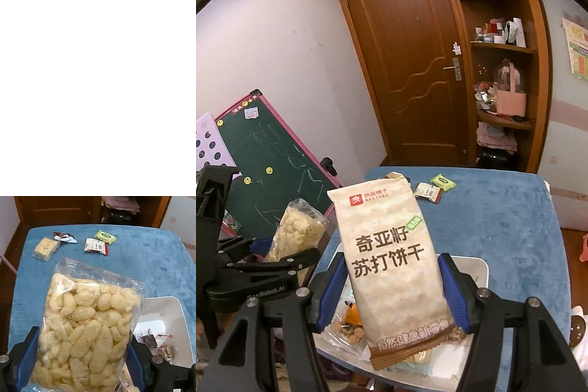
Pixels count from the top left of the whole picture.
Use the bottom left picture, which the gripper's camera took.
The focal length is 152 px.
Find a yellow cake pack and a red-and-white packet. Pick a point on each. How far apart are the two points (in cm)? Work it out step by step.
Yellow cake pack: pixel (45, 247), depth: about 47.3 cm
Red-and-white packet: pixel (96, 245), depth: about 49.1 cm
Gap across the image: about 16.7 cm
Depth gap = 49.1 - 47.3 = 1.8 cm
Total distance = sqrt(gap across the image^2 + depth gap^2) = sqrt(16.7^2 + 1.8^2) = 16.8 cm
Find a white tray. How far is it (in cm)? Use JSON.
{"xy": [180, 321], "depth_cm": 29.6}
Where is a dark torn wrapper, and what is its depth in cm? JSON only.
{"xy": [65, 237], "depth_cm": 50.3}
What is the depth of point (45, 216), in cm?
157.6
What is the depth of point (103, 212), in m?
1.477
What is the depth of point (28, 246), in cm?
51.3
